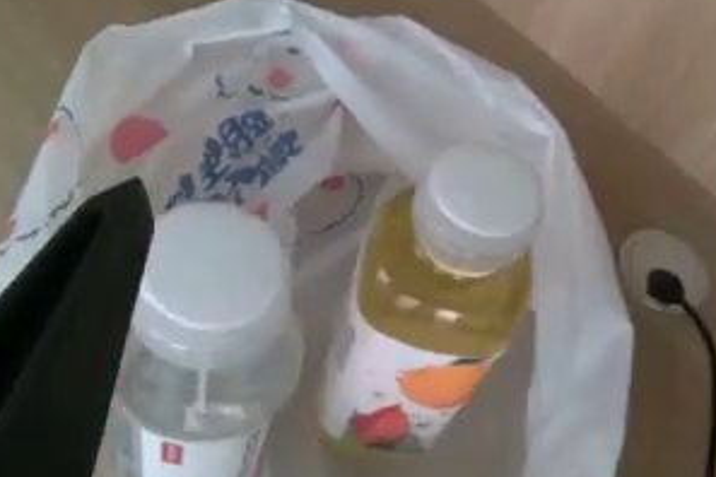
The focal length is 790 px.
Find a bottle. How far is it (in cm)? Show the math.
Pixel: (439, 283)
Edge pixels: (357, 276), (513, 325)
Apparent span = sqrt((513 - 357)^2 + (325 - 276)^2) = 164 px
Actual span ≈ 5.6 cm
Distance = focal length * actual span / apparent span = 790 * 5.6 / 164 = 27.0 cm
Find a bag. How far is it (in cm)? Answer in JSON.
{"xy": [276, 107], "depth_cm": 37.6}
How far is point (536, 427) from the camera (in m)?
0.340
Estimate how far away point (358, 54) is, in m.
0.365
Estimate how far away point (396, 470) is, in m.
0.360
